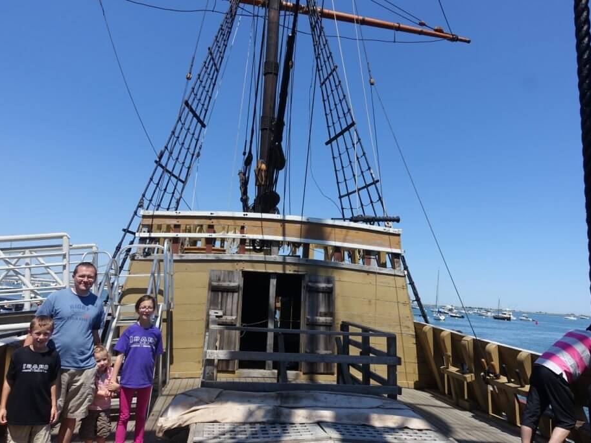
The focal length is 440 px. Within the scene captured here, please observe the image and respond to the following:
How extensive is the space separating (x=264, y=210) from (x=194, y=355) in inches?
134

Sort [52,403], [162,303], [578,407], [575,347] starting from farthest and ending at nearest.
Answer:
[162,303]
[578,407]
[575,347]
[52,403]

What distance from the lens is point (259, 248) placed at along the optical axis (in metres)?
7.95

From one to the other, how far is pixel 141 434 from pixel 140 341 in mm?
805

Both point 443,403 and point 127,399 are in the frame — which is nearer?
point 127,399

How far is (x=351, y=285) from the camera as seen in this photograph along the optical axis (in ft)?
25.3

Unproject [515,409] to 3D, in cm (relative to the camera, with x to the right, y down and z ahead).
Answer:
(266, 228, 534)

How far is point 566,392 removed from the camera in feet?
11.0

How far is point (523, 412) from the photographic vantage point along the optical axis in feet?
11.5

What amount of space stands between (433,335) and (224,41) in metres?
12.1

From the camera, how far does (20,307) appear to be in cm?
1222

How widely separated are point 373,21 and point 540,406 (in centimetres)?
1702

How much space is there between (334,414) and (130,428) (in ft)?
7.24

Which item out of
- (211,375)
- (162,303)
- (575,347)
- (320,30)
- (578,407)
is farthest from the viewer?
(320,30)

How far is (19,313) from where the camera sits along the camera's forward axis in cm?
538

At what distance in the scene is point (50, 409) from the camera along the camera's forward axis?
2.88 metres

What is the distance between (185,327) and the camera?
23.5ft

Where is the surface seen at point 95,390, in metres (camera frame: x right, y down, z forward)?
(-1.61, 1.37, 3.52)

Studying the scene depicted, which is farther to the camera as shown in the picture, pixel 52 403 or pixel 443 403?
pixel 443 403

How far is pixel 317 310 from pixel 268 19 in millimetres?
7929

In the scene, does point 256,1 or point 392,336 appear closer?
point 392,336

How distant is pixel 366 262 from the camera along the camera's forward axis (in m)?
8.03

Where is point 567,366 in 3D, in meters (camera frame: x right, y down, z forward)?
(2.08, 1.11, 3.37)
